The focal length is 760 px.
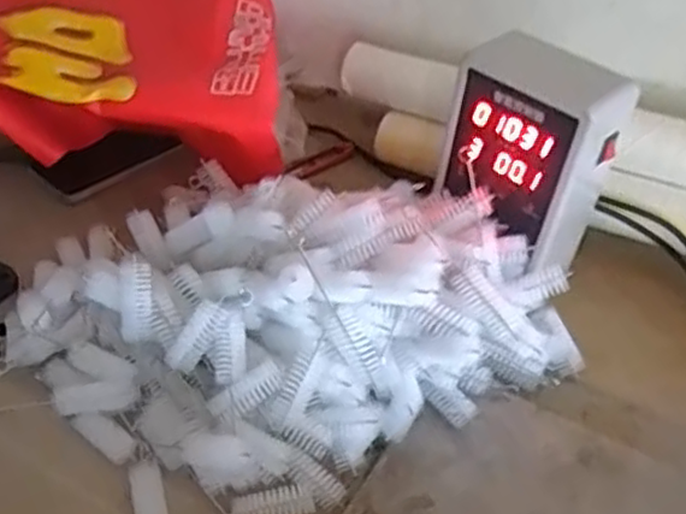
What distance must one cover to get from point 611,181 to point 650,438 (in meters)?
0.220

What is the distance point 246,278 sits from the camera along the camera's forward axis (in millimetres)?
505

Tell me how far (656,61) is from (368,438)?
0.435 metres

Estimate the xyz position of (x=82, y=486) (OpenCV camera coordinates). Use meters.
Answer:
(-0.168, 0.148, 0.460)

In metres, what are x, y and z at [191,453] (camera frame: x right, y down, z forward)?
(-0.093, 0.120, 0.446)

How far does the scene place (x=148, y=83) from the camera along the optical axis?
645mm

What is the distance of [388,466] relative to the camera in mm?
490

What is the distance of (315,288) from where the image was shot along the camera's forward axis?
0.475 m

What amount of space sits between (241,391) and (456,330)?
148 millimetres

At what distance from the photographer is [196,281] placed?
528 millimetres

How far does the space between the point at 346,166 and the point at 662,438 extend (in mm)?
388

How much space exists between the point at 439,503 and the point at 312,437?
0.297ft

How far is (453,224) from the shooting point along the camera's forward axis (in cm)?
55.9

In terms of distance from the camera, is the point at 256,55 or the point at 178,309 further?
the point at 256,55

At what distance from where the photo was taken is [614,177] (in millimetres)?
664

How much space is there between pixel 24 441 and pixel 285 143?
39.7cm

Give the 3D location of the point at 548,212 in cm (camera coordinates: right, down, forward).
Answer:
(14.2, -2.8, 56.1)

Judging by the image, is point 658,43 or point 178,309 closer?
point 178,309

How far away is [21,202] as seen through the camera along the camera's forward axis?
71.1 cm

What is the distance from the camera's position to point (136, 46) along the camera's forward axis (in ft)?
2.269
